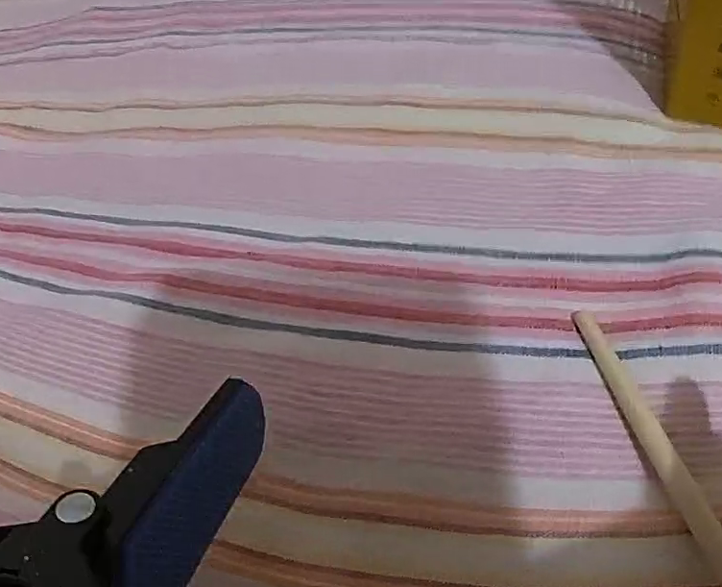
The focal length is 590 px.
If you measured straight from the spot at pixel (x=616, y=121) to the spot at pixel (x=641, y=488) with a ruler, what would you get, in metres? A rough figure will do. 0.13 m or so.
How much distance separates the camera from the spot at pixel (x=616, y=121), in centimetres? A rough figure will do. Around 19 cm.
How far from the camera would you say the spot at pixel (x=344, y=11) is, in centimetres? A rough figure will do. Around 26 cm.
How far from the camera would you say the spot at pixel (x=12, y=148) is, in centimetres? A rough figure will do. Approximately 24 cm.
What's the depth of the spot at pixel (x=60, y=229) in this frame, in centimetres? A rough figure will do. That's 20 cm.
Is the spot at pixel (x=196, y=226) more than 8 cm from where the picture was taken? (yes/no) Yes.
